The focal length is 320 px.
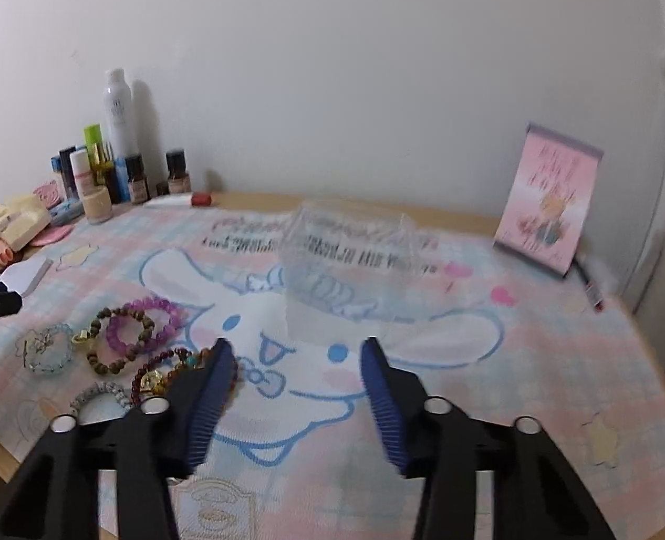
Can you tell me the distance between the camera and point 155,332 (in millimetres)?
237

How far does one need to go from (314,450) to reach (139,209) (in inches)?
17.74

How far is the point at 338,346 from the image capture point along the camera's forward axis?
0.788 ft

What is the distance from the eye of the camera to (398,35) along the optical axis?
356 millimetres

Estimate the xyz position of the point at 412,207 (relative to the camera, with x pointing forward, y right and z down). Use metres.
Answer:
(0.478, 0.123, -0.094)

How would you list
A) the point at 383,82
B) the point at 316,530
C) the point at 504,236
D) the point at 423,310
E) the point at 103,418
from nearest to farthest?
the point at 316,530
the point at 103,418
the point at 423,310
the point at 504,236
the point at 383,82

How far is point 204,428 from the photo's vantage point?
0.240 ft

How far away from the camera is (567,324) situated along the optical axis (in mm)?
261

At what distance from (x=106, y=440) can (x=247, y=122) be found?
0.488 meters

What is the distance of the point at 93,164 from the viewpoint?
42.7 cm

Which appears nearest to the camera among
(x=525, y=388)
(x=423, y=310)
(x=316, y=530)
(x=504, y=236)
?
(x=316, y=530)

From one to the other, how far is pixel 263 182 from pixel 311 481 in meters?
0.451

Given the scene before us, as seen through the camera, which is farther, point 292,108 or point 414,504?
point 292,108

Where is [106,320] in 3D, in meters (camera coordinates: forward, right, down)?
(0.236, -0.200, 0.046)

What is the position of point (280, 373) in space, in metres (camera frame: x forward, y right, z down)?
(0.213, -0.035, 0.072)

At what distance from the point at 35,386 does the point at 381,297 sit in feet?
1.037

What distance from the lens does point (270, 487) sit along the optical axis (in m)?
0.146

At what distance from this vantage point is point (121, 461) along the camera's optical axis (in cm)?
4.8

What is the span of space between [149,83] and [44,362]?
18.67 inches

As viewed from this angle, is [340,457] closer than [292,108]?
Yes

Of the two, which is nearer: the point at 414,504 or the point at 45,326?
the point at 414,504

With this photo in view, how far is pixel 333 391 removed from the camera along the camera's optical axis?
0.207 metres

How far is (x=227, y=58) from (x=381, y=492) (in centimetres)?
54.4
